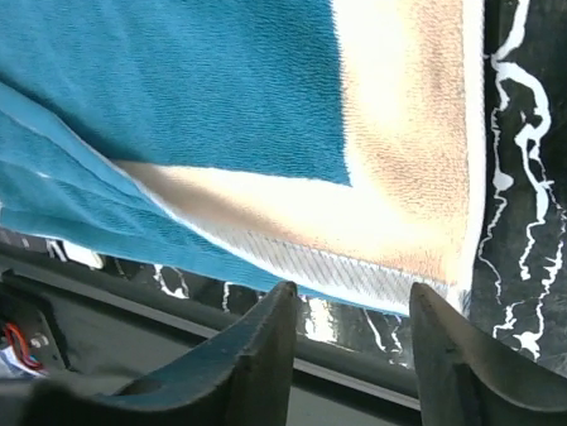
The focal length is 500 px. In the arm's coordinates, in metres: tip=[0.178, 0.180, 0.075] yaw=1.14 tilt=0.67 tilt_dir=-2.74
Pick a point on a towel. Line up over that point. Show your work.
Towel: pixel (240, 100)
Spot straight below the gripper: (423, 228)
Gap right in the picture ≈ -0.084 m
Gap up in the picture ≈ 0.042 m
Picture right, in the arm's axes = (cos(yaw), sin(yaw)) = (cos(1.14), sin(1.14)) = (0.418, 0.909)
Picture up, in the arm's axes = (-sin(yaw), cos(yaw)) = (-0.909, 0.418)
Move = gap right × picture right + gap up × picture up = -0.084 × (0.418, 0.909) + 0.042 × (-0.909, 0.418) = (-0.073, -0.059) m
Target = tip + move = (0.178, 0.180) + (-0.073, -0.059) = (0.105, 0.121) m
Length of the move = √((-0.073)² + (-0.059)²) = 0.094 m
Lined up before moving (within 0.02 m)? 0.094 ≥ 0.02, so no
